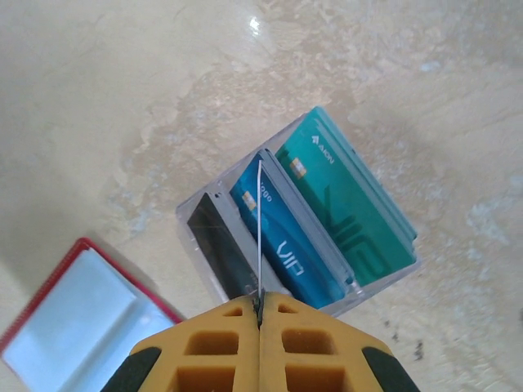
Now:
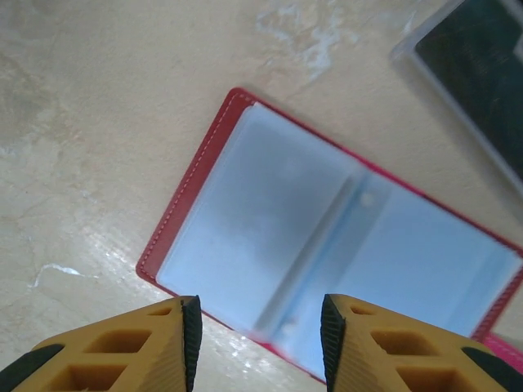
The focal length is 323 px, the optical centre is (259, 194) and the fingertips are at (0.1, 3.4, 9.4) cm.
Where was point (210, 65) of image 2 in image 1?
[75, 220]
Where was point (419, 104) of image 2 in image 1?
[190, 261]
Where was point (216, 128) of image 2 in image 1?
[64, 261]
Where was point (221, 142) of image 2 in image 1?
[62, 272]
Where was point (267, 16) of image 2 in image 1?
[115, 196]
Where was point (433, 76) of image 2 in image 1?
[197, 244]
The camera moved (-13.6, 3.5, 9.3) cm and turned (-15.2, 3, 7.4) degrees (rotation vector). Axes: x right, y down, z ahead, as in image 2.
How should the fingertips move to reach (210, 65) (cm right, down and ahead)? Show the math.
Same point in image 1: (75, 220)
Lens distortion: small
Without the rotation = (75, 220) rotated by (15.2, -3, -7.4) degrees = (51, 159)
Shift in x = 51 − 210 = -159 px
Pixels from centre = 51 − 259 = -208 px
Depth = (focal length × move right − pixels from centre × move ahead) / shift = (323 × (-13.6) − (-208) × 9.3) / (-159) = (-4392.8 − (-1934.4)) / (-159) = -2458.4 / (-159) = 15.5 cm
Right of the camera = (x − centre x) × depth / focal length = (210 − 259) × 15.5 / 323 = -2.4 cm
Down from the camera = (y − centre y) × depth / focal length = (65 − 194) × 15.5 / 323 = -6.2 cm
Offset = (right, down, depth) − fingertips = (-2.4, -6.2, 15.5) − (0.1, 3.4, 9.4) = (-2.5, -9.6, 6.1) cm
Between the fingers? no
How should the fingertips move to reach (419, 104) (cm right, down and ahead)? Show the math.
Same point in image 1: (190, 261)
Lens distortion: small
Without the rotation = (190, 261) rotated by (15.2, -3, -7.4) degrees = (177, 184)
Shift in x = 177 − 419 = -242 px
Pixels from centre = 177 − 259 = -82 px
Depth = (focal length × move right − pixels from centre × move ahead) / shift = (323 × (-13.6) − (-82) × 9.3) / (-242) = (-4392.8 − (-762.6)) / (-242) = -3630.2 / (-242) = 15.0 cm
Right of the camera = (x − centre x) × depth / focal length = (419 − 259) × 15.0 / 323 = 7.4 cm
Down from the camera = (y − centre y) × depth / focal length = (104 − 194) × 15.0 / 323 = -4.2 cm
Offset = (right, down, depth) − fingertips = (7.4, -4.2, 15.0) − (0.1, 3.4, 9.4) = (7.3, -7.6, 5.6) cm
Between the fingers? no
